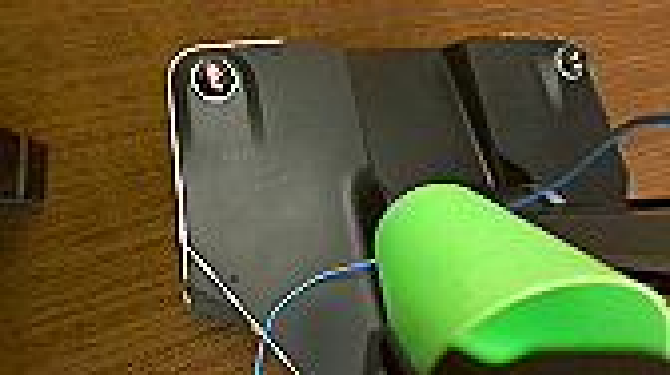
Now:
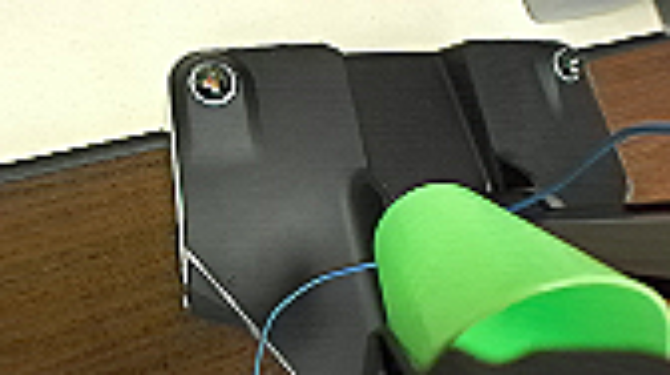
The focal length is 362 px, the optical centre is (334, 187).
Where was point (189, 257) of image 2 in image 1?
[189, 252]
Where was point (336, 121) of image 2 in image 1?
[338, 118]
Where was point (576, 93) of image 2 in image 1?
[578, 90]
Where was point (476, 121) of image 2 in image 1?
[478, 118]
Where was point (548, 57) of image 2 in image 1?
[551, 54]
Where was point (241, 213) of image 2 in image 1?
[242, 210]
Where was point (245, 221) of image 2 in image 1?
[246, 218]
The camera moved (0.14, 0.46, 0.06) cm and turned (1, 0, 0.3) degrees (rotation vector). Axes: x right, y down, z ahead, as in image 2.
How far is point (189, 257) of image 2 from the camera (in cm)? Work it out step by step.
Same point in image 1: (189, 252)
Lens distortion: small
Without the rotation = (189, 252) rotated by (-1, 0, -0.3) degrees = (189, 259)
Shift in y = 259 − 257 = 2 px, too small to triangulate
Depth by eye ≈ 38.2 cm
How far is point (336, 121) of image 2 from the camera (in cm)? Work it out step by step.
Same point in image 1: (338, 118)
Lens distortion: small
Without the rotation = (338, 118) rotated by (-1, 0, -0.3) degrees = (338, 125)
Shift in y = 125 − 121 = 4 px, too small to triangulate
Depth by eye ≈ 45.5 cm
